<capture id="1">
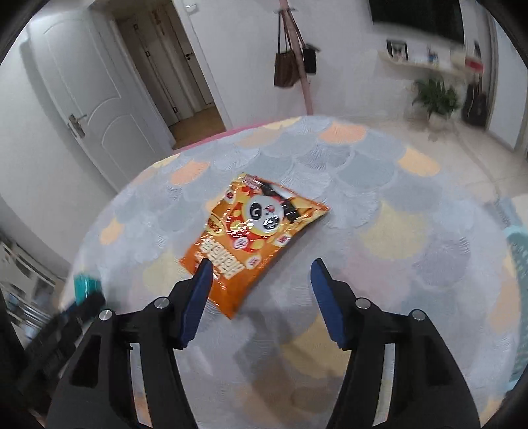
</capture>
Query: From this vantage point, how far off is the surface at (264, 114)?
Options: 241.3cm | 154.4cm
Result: 154.4cm
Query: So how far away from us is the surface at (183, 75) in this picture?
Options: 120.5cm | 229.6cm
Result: 229.6cm
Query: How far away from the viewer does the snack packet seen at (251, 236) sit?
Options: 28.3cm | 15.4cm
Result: 15.4cm
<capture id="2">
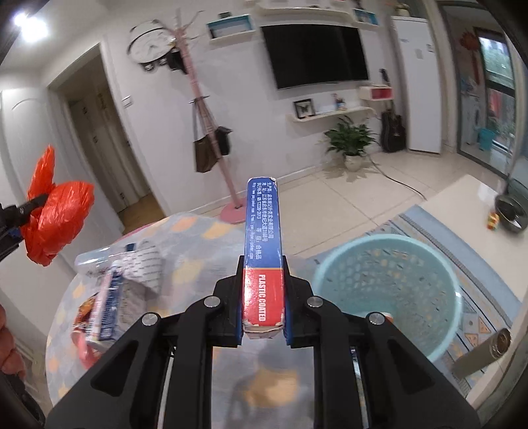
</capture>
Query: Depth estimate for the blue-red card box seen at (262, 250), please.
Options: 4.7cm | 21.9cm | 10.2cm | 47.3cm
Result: 10.2cm
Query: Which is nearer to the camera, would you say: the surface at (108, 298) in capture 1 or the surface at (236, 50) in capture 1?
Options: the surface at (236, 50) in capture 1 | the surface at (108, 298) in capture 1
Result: the surface at (108, 298) in capture 1
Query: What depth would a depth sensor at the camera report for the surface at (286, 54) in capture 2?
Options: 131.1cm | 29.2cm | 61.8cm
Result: 131.1cm
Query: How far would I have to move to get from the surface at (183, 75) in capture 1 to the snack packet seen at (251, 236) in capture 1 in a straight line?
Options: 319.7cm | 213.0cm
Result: 319.7cm
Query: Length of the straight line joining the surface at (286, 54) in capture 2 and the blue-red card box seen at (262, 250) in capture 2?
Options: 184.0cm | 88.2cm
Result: 184.0cm
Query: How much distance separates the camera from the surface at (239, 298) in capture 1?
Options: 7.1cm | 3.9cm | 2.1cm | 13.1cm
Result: 13.1cm
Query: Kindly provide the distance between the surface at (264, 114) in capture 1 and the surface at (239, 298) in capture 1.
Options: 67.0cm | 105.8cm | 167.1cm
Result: 167.1cm
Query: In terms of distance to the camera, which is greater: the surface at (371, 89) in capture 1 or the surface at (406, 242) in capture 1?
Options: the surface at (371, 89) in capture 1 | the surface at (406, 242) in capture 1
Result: the surface at (371, 89) in capture 1
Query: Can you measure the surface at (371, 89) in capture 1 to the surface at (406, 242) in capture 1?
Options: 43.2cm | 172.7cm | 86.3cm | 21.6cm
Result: 172.7cm
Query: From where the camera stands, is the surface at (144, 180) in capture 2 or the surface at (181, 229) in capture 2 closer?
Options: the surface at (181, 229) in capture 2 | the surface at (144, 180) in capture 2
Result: the surface at (181, 229) in capture 2
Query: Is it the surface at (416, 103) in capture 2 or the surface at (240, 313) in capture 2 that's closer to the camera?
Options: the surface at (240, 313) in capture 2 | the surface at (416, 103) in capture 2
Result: the surface at (240, 313) in capture 2
